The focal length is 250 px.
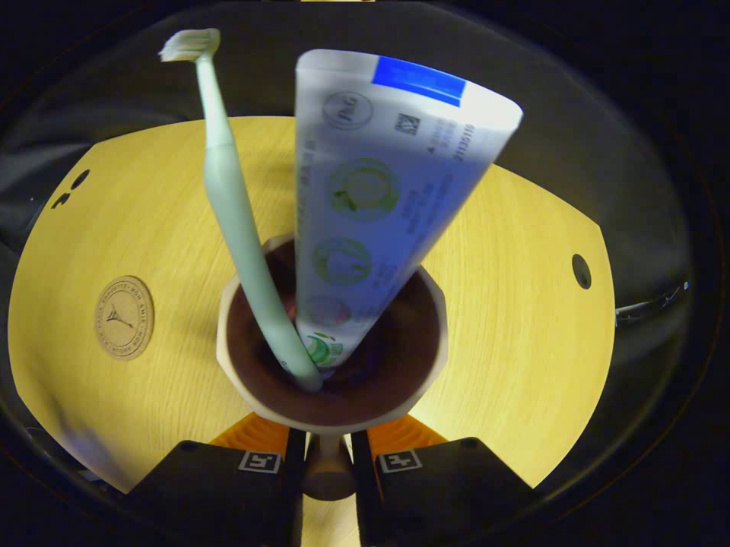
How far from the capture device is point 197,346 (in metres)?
0.149

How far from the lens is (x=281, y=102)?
229mm

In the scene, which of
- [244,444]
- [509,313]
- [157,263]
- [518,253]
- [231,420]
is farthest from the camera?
[518,253]

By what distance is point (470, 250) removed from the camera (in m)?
0.220

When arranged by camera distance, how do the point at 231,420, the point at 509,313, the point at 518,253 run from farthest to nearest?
the point at 518,253 → the point at 509,313 → the point at 231,420

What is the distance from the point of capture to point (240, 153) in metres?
0.221

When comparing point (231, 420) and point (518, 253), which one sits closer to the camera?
point (231, 420)

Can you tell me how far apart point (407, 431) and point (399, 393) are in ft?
0.077

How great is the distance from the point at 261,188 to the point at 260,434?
0.225 meters

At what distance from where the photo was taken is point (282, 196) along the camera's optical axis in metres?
0.208

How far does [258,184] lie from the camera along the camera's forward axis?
0.208 meters

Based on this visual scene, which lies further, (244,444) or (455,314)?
(455,314)

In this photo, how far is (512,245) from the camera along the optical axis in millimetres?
234

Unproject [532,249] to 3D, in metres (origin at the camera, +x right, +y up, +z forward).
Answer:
(0.202, 0.033, 0.240)

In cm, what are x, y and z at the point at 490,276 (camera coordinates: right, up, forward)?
(12.2, -0.3, 21.4)

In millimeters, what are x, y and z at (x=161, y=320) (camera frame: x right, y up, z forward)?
(-168, -44, 148)

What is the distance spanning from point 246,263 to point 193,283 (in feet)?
0.459

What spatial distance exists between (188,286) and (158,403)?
4.96 inches

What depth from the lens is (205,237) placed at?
181mm

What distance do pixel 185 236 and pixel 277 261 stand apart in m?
0.153

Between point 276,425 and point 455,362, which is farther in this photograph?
point 455,362

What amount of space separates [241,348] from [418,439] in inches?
3.28

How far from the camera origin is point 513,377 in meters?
0.183
